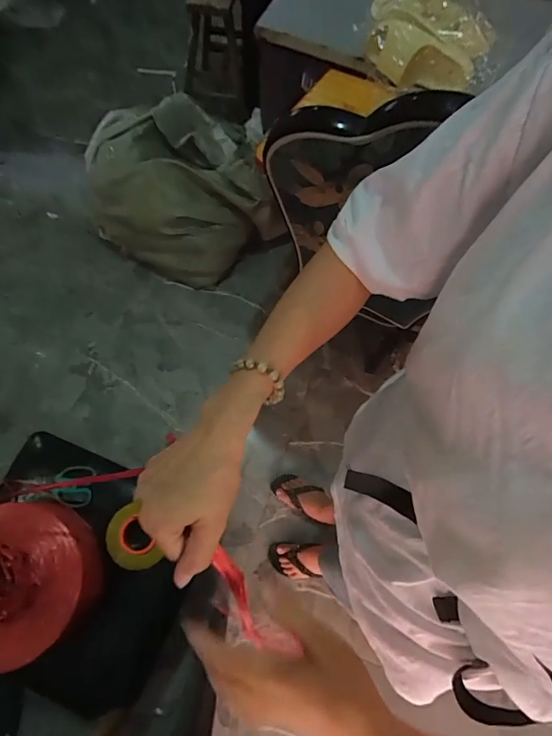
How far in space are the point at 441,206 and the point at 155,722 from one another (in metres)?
1.353

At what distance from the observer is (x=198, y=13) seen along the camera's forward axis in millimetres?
1513

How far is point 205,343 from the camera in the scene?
4.701 ft

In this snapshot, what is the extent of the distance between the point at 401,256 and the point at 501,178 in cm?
9.2

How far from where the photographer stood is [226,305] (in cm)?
148.8

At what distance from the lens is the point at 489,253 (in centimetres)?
25.5

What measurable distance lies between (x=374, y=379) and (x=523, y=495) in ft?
4.072

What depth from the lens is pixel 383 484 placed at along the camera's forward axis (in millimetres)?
451

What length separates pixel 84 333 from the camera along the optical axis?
4.724 feet

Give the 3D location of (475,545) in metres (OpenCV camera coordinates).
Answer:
(0.114, 0.102, 0.241)

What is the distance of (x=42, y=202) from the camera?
1674 mm

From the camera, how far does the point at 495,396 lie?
0.225 meters

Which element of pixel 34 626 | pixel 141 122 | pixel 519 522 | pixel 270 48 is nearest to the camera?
pixel 519 522

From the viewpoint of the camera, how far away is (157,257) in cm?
145.0

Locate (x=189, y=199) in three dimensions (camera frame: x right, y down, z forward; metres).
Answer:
(-0.281, -0.545, 1.359)

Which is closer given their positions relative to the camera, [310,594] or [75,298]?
[310,594]

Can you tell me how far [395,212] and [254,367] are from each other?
16.3 centimetres

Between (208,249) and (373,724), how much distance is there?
1.351 meters

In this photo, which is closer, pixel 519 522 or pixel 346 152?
pixel 519 522

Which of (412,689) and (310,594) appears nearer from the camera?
(412,689)

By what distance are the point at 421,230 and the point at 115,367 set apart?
125.4 centimetres

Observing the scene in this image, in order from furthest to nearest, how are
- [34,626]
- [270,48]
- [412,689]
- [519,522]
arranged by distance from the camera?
[270,48] → [34,626] → [412,689] → [519,522]

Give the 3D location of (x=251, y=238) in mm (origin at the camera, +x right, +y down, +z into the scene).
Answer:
(-86, -455, 1475)
